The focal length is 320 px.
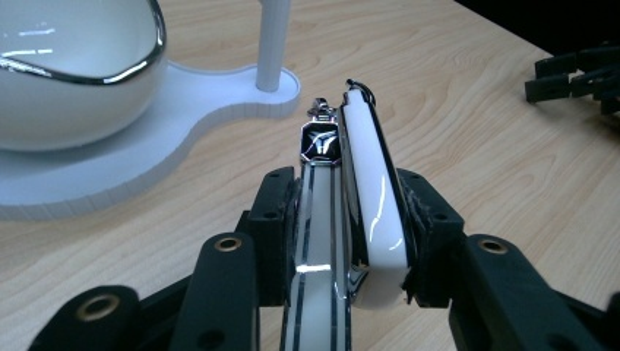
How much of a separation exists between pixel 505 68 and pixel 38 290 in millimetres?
501

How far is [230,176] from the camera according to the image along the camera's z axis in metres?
0.225

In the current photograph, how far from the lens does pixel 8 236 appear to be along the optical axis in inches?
6.83

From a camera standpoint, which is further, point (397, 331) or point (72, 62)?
point (72, 62)

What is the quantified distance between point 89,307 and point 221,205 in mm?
154

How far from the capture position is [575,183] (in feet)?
0.937

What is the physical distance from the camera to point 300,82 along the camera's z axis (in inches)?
12.16

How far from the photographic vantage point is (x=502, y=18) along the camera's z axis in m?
0.578

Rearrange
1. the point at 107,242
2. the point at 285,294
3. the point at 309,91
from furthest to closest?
1. the point at 309,91
2. the point at 107,242
3. the point at 285,294

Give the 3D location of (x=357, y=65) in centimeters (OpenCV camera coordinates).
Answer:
(5.2, -12.1, 34.7)

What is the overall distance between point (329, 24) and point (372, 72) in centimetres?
10.4

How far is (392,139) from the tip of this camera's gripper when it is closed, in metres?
0.182

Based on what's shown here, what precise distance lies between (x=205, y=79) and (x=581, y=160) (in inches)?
14.31

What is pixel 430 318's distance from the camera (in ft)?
0.609

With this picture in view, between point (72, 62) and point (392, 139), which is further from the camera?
point (392, 139)

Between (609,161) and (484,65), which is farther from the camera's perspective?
(484,65)

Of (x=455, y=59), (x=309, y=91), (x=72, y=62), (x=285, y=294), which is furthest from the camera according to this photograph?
(x=455, y=59)

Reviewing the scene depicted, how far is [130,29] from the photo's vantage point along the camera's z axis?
8.79 inches

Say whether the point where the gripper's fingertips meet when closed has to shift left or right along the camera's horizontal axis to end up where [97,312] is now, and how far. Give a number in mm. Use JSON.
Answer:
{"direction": "left", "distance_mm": 47}

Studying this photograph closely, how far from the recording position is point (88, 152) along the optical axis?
0.201 m

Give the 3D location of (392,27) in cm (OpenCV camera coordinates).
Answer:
(11.1, -20.0, 42.4)

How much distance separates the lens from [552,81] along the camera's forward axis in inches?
13.08

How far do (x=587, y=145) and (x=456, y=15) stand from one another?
282mm

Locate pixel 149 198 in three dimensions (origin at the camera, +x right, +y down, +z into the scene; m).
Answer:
(-0.103, 0.014, 0.203)

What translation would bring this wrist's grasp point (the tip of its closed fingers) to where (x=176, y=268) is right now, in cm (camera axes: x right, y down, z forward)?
(-8.5, 4.5, 6.5)

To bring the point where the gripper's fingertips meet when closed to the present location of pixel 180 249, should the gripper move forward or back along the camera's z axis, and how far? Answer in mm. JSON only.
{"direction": "forward", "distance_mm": 72}

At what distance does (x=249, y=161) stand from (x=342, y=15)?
0.943ft
